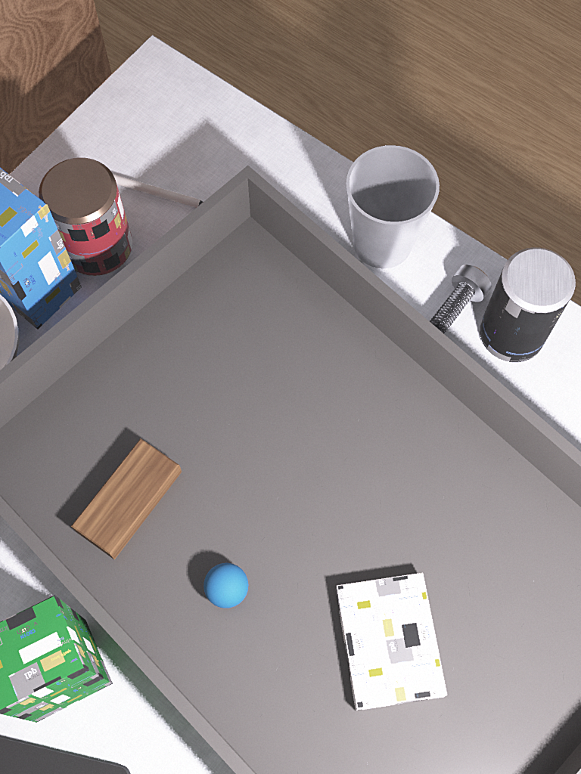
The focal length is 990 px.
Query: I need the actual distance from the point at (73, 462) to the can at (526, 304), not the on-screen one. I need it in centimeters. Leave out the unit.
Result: 44.8
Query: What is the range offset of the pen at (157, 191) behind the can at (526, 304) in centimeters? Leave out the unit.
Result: 17.4
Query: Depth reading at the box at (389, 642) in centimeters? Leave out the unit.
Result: 86.6
